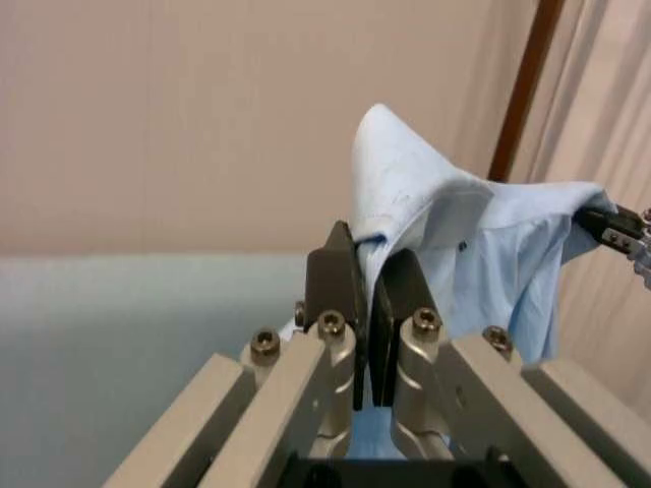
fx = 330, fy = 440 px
Is the distance from the camera to pixel [212, 207] greater than the distance to pixel [624, 115]?
=> nope
How far is pixel [214, 204] from me, looking through this camera? Give it in mm. No need to be exact.
=> Close to 618 mm.
What distance separates pixel [625, 55] from the camera? Give it in mm. No need to be exact.
=> It's 808 mm away.
Estimate how far pixel [49, 373] lies from pixel [109, 344] in the physical scene. Give it in mm. No need to be exact.
=> Close to 65 mm.
Checking: how far is pixel [109, 344] from my camera right now? Give it in mm. No need to be exact.
=> 434 mm.
